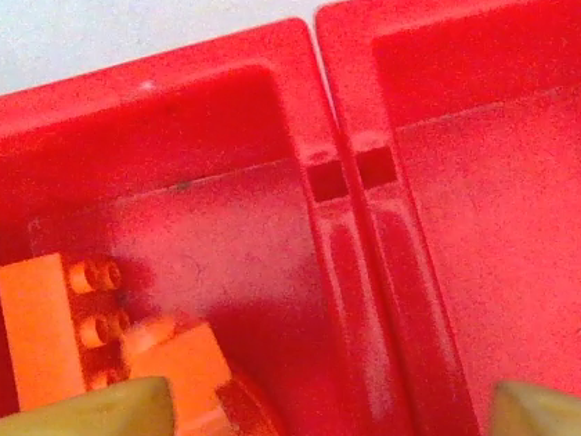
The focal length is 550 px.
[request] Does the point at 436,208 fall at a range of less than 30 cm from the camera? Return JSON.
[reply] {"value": true}
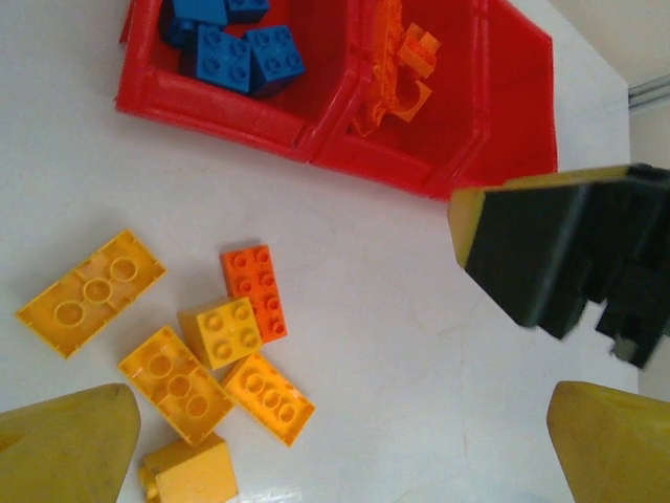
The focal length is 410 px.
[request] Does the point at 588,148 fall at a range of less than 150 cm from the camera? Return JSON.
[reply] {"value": true}
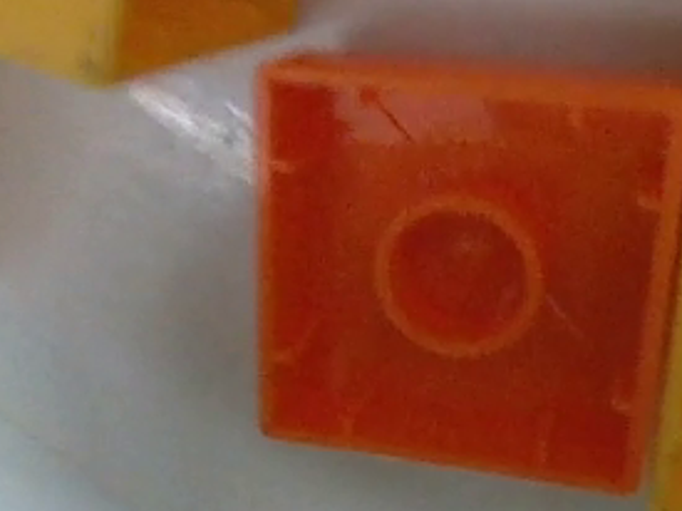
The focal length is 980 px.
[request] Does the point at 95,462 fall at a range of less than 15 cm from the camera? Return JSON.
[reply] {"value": true}
